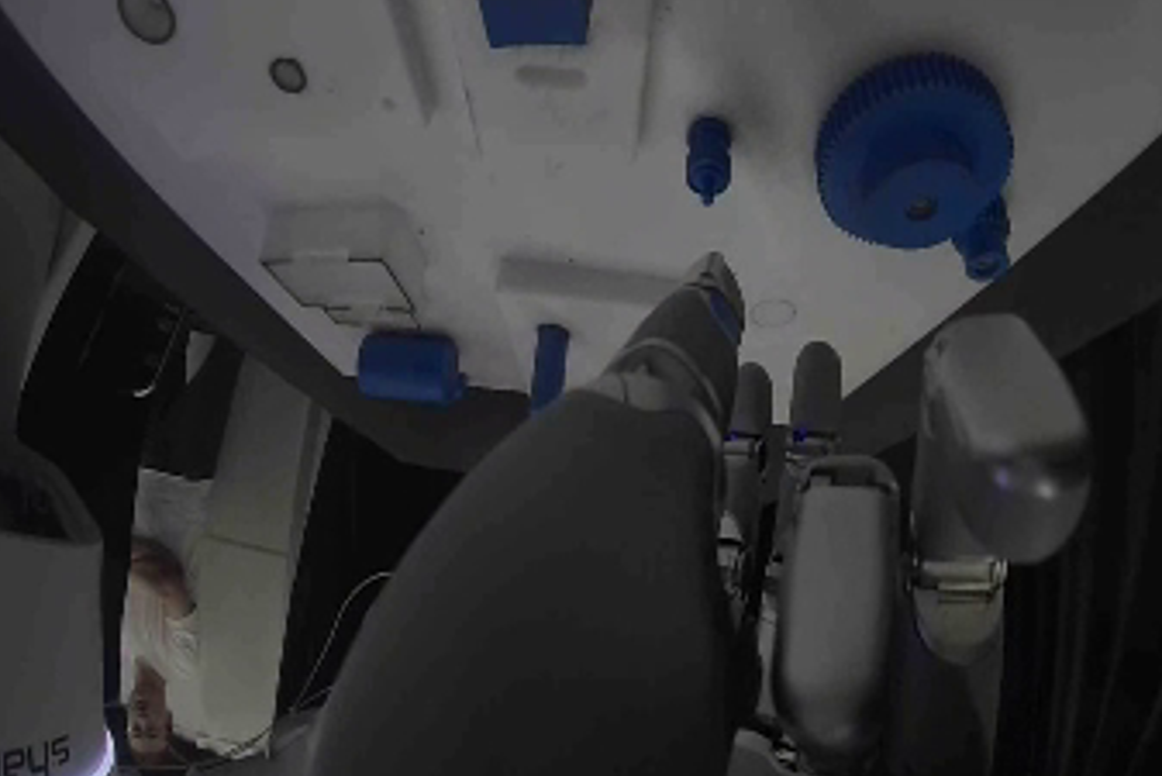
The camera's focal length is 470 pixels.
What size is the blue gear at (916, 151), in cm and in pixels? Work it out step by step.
Physical size ≈ 4.9 cm
Opposite edges: (896, 247), (939, 51)
Size in pixels = sqrt((939 - 896)^2 + (247 - 51)^2) = 201 px
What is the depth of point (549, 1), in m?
0.08
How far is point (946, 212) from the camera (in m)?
0.11
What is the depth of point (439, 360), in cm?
26.1
